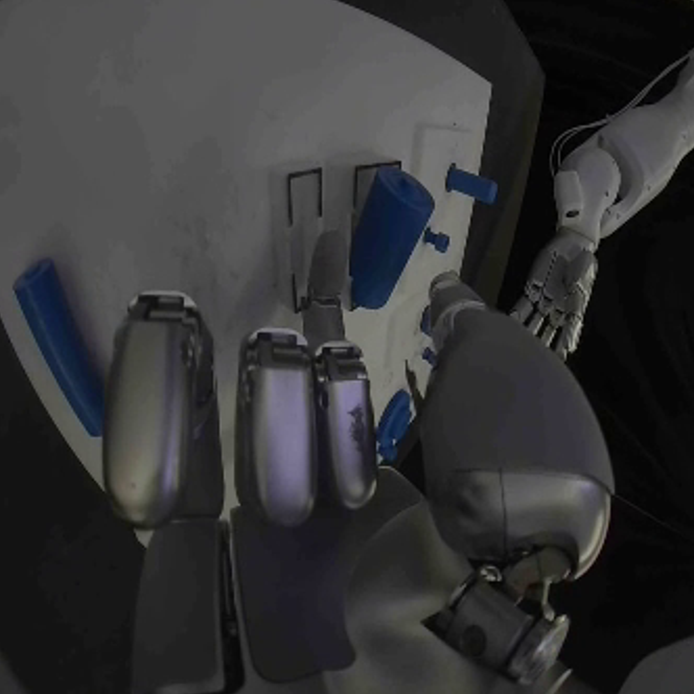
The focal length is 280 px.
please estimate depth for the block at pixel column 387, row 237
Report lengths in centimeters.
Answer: 13.5 cm.
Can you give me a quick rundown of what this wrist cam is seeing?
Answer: A metallic robot hand is in the foreground over a light-coloured work surface with several blue parts on it. A second, white robot arm with a grey hand reaches in at the right. The background beyond the surface is dark.
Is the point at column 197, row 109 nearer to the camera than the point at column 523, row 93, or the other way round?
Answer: The point at column 197, row 109.
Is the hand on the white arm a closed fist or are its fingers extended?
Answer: Its fingers are extended.
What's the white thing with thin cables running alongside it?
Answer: It's a robot arm with a grey mechanical hand on the end.
